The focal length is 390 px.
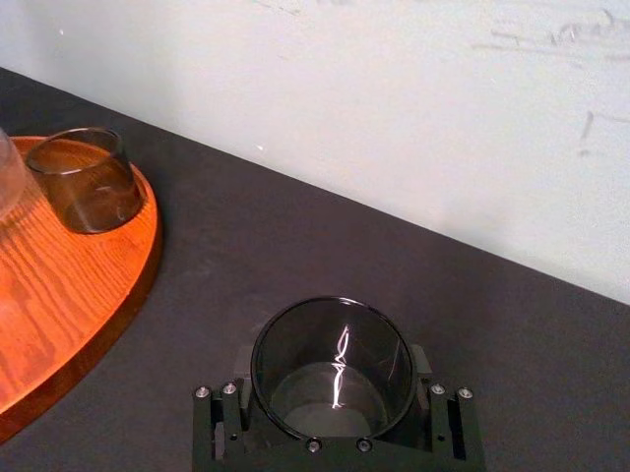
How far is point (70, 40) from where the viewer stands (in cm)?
46.7

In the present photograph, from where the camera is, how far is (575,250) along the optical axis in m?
0.286

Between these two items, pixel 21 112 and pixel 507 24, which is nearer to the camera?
pixel 507 24

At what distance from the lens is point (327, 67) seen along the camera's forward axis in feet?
1.008

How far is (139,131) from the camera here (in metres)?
0.452

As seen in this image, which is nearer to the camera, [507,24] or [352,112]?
[507,24]

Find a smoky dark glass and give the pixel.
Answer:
(334, 368)

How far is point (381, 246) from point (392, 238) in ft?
0.047

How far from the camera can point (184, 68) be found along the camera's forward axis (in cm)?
39.0

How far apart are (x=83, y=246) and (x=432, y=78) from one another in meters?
0.290

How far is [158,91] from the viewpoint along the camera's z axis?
1.411ft

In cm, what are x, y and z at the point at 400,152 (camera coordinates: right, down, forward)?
(6.8, -7.3, 31.7)

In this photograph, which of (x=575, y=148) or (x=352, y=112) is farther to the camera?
(x=352, y=112)

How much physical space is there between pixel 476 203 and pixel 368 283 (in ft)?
0.362

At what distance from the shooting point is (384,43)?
27.4 centimetres

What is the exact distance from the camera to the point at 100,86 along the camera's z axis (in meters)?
0.484

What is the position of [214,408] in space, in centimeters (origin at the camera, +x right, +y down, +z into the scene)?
(-4.0, 6.5, 15.0)

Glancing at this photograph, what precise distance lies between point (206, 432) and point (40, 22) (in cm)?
56.9
